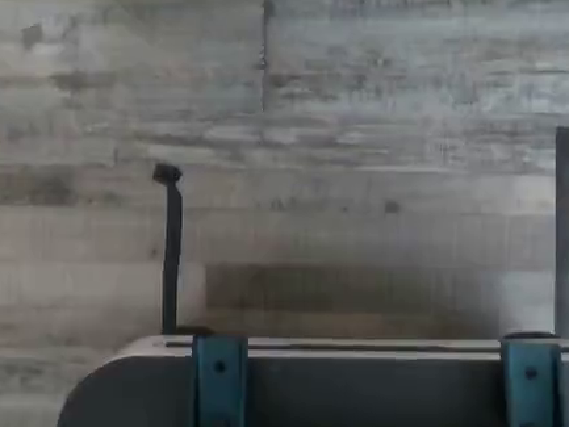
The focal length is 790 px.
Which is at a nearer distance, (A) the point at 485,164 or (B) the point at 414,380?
(B) the point at 414,380

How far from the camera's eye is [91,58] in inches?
38.05

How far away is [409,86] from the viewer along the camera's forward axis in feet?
3.09

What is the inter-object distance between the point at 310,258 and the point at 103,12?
0.39 m

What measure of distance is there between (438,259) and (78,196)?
44.1 cm

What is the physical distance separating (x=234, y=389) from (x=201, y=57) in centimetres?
48.3

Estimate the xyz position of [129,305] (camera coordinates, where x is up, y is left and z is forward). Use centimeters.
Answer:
(-11.2, 18.9, 96.2)

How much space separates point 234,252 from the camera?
95.3 cm

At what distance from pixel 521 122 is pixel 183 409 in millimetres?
536

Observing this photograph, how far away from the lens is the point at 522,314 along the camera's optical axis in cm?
93.5

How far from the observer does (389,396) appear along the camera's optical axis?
0.62 meters

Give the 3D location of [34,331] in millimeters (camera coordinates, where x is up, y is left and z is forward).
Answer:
(-145, 307, 970)

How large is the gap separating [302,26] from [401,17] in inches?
4.58

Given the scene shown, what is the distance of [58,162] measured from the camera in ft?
3.17

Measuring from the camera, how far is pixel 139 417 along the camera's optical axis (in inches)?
25.07

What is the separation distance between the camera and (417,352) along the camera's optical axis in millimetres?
644

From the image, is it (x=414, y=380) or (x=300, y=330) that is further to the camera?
(x=300, y=330)

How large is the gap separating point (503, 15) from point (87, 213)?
0.55 metres

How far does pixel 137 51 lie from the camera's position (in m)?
0.96

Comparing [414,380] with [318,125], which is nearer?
[414,380]

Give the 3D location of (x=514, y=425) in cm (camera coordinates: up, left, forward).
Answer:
(-15.6, -17.0, 58.3)
